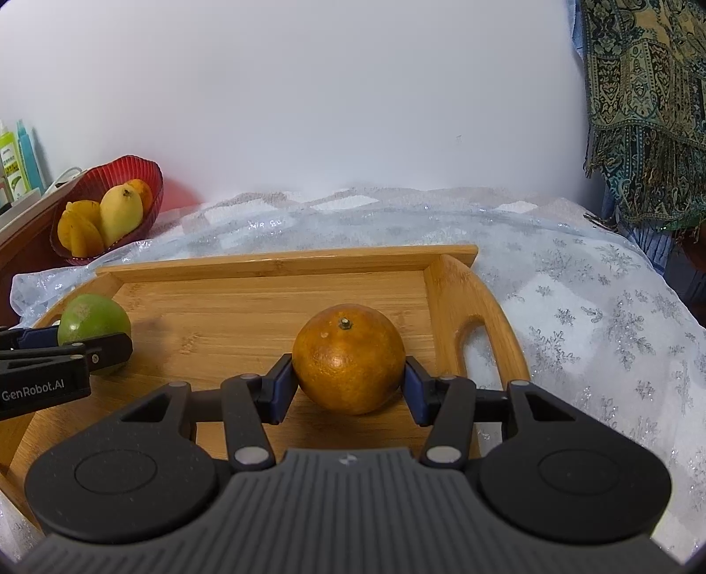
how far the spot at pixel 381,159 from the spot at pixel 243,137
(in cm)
roughly 23.5 cm
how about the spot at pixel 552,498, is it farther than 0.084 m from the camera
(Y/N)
N
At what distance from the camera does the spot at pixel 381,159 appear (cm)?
Roughly 50.9 cm.
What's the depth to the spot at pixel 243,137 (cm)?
Around 49.8 cm.
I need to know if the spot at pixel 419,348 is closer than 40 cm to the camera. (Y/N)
Y
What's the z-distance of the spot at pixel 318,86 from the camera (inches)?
About 17.5 in from the camera.
